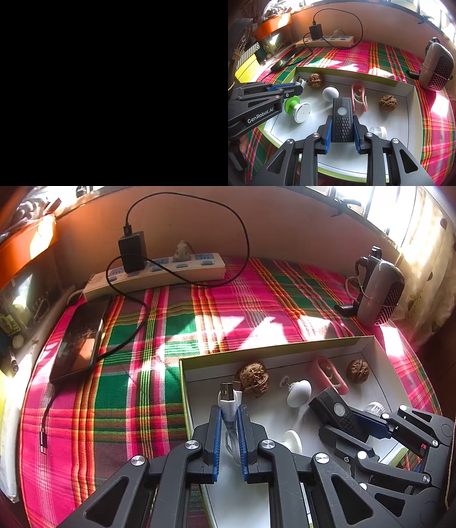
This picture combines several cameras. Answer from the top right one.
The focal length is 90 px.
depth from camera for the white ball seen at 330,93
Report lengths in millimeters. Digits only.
134
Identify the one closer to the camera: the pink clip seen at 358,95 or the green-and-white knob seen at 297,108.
green-and-white knob
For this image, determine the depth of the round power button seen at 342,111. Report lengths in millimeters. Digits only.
113
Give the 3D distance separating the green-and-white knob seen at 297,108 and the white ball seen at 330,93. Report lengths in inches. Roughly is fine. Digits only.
2
